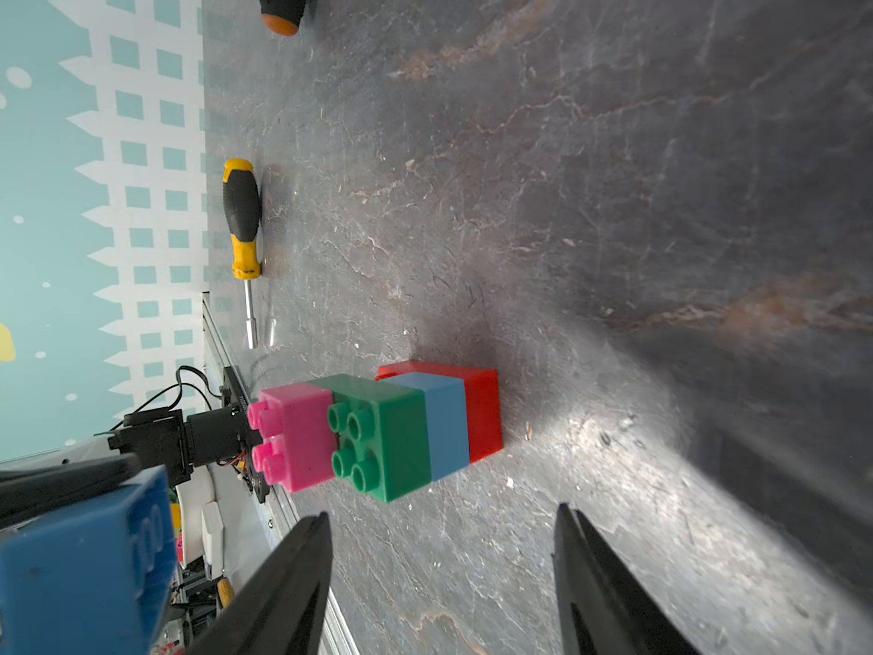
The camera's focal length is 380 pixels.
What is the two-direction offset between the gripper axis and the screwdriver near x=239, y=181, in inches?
left by 7.3 inches, up by 1.7 inches
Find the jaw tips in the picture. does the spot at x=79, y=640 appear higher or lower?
lower
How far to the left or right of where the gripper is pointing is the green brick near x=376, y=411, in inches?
left by 0.8 inches
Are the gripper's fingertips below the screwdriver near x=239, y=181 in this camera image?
yes
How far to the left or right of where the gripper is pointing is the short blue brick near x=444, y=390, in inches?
right by 0.1 inches
